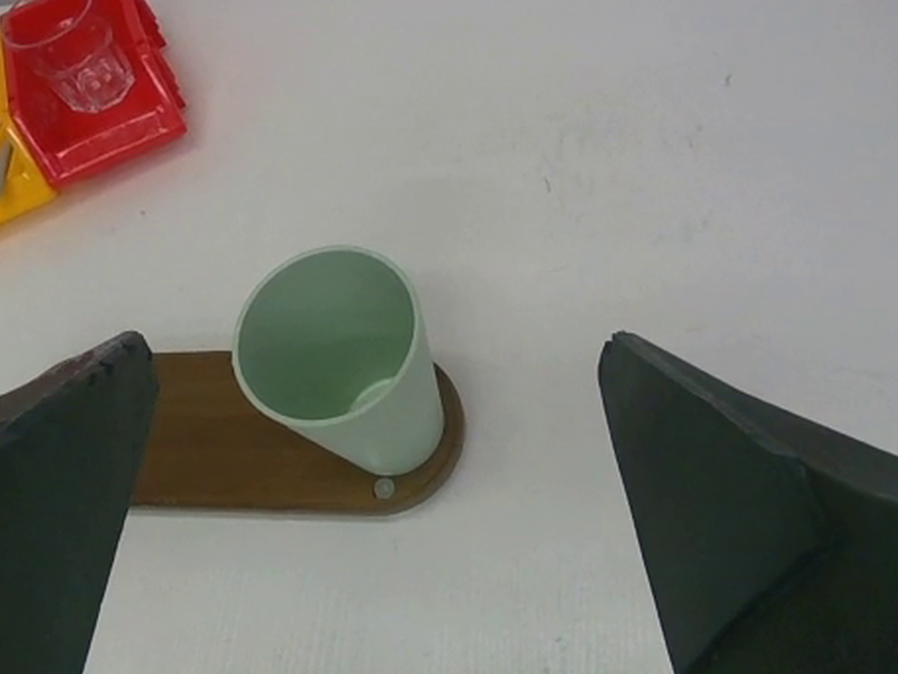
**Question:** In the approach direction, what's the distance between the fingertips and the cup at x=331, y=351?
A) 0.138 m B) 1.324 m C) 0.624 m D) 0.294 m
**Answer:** A) 0.138 m

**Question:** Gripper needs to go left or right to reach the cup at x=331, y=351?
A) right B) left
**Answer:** B) left

